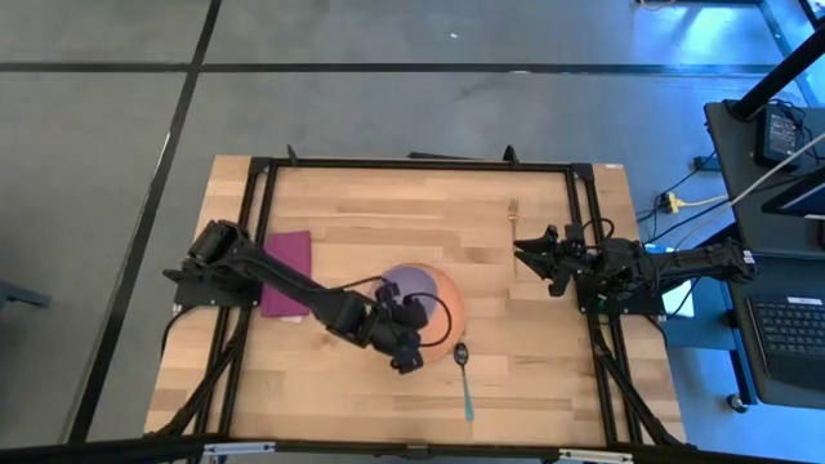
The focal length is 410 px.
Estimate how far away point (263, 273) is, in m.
0.655
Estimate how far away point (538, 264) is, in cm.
85.6
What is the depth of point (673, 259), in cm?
85.5
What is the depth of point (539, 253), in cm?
90.8
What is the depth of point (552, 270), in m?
0.832
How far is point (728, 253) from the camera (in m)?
0.839
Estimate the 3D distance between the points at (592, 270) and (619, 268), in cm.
6.3
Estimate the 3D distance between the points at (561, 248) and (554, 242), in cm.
2.2
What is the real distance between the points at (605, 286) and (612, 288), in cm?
1.8
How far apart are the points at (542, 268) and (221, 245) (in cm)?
61.7
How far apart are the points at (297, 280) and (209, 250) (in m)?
0.152
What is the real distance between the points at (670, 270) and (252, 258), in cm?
81.9
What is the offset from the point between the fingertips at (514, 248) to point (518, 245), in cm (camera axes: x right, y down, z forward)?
1.3, -0.5, 1.7
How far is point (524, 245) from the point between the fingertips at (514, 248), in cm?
2.9
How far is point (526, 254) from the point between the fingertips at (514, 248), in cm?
3.4
